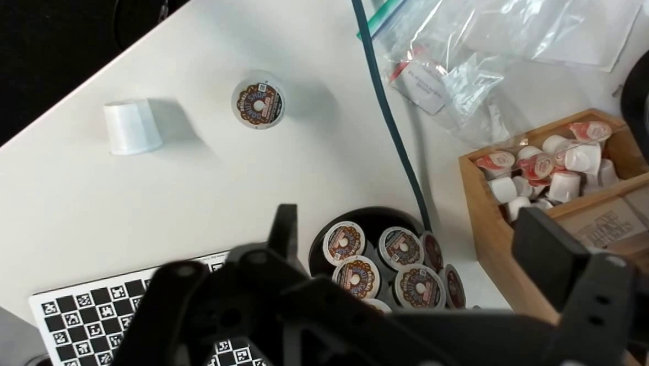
Q: How far away from the viewer does the point at (618, 261) sit?
A: ~0.114 m
Q: depth from camera for the point at (215, 216)
A: ~0.462 m
Q: How far off is the point at (58, 357) from whoever took this picture?
A: ~0.494 m
Q: What's the camera's distance to the point at (511, 56)?
A: ~0.409 m
Q: Pick the farther one: the point at (14, 77) or the point at (352, 321).
A: The point at (14, 77)
Q: Quick one: depth of the point at (248, 327)?
A: ~0.117 m
